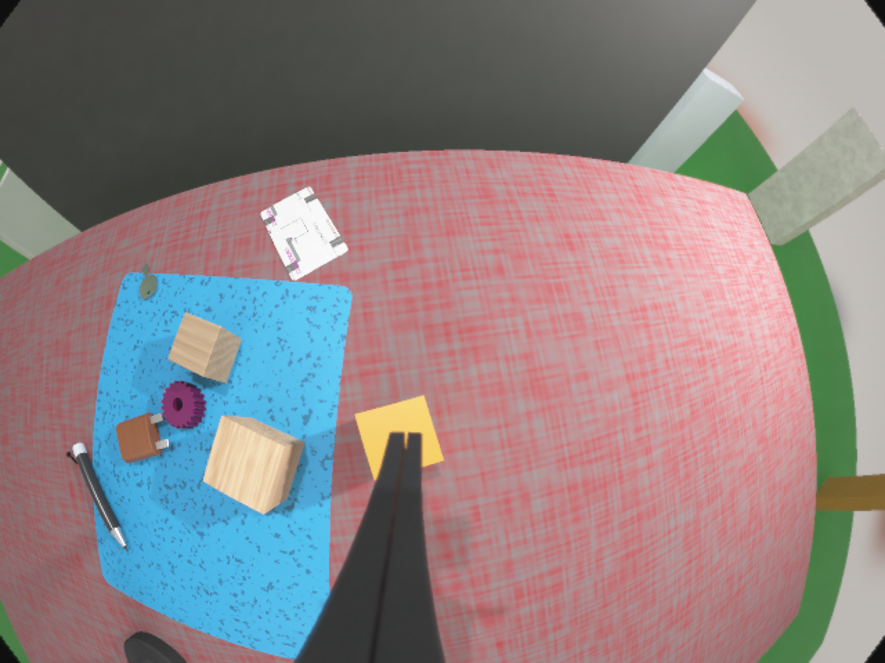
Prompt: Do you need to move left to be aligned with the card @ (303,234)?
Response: yes

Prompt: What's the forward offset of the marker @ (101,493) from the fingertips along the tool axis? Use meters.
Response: 0.016 m

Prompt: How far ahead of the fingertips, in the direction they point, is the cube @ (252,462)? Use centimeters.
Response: 4.8 cm

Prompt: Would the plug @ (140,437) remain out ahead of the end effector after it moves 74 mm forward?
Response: no

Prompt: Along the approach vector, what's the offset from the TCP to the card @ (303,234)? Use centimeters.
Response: 19.6 cm

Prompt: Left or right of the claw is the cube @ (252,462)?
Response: left

